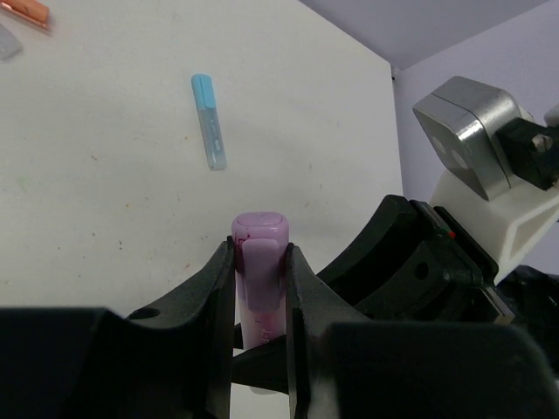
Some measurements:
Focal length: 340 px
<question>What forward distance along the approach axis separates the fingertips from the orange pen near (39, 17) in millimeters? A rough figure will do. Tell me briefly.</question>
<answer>The orange pen near (39, 17): 245 millimeters.</answer>
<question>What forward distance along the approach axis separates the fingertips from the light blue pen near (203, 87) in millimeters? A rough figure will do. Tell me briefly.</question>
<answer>The light blue pen near (203, 87): 296 millimeters.</answer>
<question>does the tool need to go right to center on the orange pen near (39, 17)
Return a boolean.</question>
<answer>False</answer>
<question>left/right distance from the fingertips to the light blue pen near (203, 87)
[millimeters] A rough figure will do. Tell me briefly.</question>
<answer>Something like 89 millimeters left.</answer>
